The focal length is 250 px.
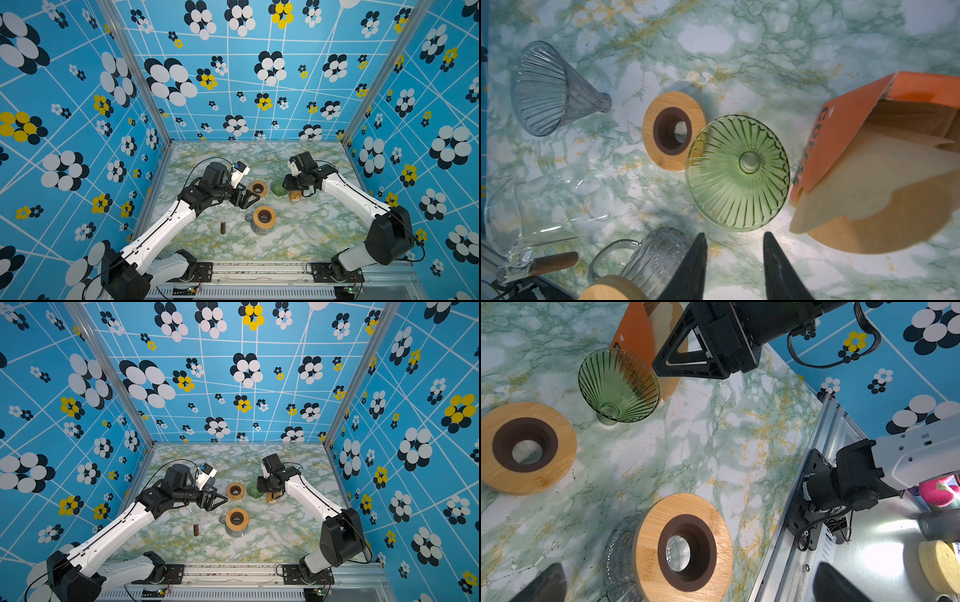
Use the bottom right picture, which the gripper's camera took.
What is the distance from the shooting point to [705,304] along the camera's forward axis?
0.195m

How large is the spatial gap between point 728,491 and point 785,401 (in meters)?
0.281

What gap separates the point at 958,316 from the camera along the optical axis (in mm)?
529

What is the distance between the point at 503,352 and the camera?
28.6 cm

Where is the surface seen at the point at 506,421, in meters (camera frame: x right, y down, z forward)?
(-0.232, -0.030, 0.246)

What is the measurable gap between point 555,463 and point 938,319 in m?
0.721

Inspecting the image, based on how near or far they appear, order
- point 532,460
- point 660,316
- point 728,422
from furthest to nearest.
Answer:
point 728,422 → point 660,316 → point 532,460

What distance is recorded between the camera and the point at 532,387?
0.295 m

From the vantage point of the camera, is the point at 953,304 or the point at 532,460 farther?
the point at 953,304

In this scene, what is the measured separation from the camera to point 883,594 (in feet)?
1.808

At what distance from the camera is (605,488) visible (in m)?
0.312

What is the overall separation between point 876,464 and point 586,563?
1.364 feet

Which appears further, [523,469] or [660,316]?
[660,316]

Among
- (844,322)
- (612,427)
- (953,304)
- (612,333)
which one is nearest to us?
(612,427)

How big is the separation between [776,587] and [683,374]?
0.333 meters

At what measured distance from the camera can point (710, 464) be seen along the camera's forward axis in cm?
42.2

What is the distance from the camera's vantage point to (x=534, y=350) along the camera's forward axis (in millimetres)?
310

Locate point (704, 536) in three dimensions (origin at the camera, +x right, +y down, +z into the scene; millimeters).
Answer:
(-16, 75, 252)

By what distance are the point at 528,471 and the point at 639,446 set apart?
0.142 meters

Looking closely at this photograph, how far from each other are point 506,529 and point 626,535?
12.4cm

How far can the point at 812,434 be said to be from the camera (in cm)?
61.7

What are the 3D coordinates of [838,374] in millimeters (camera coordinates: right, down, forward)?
(300, -190, 688)
